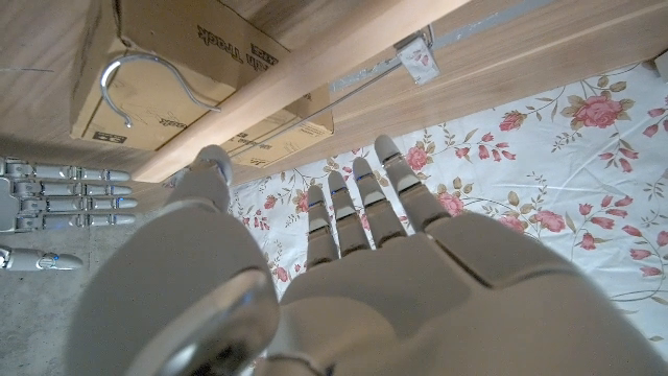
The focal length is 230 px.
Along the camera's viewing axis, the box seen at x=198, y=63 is 16 cm out.
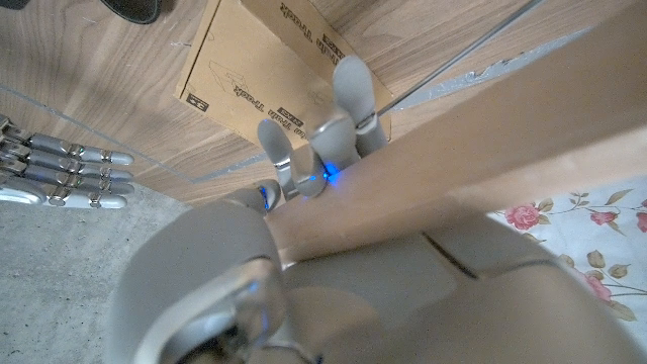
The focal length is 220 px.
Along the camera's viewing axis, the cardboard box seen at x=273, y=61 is 19 cm out.
